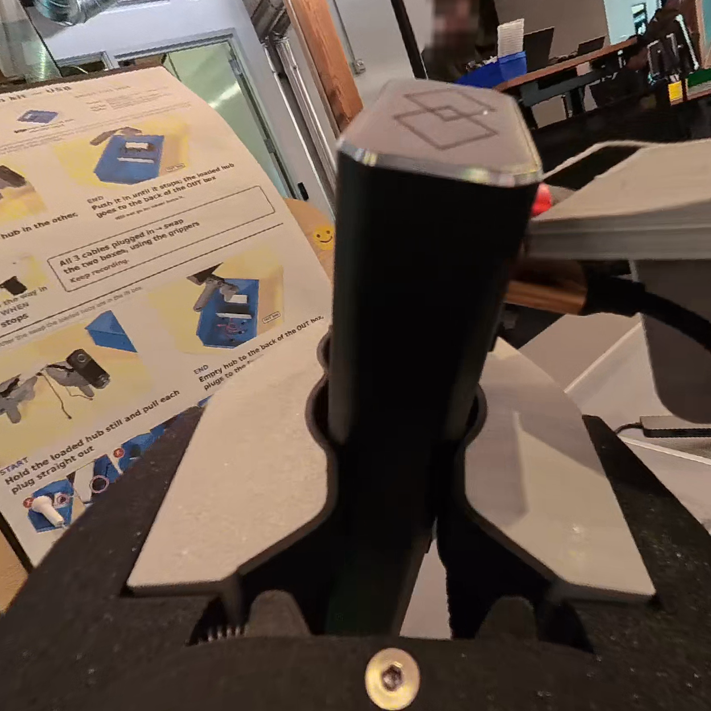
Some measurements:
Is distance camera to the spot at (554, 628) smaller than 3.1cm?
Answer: no
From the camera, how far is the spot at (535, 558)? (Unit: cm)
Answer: approx. 6cm
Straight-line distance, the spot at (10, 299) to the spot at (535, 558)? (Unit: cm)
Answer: approx. 39cm
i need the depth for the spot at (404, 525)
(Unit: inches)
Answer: approx. 4in
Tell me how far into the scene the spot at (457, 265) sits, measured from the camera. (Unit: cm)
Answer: approx. 6cm
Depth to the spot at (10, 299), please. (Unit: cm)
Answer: approx. 34cm
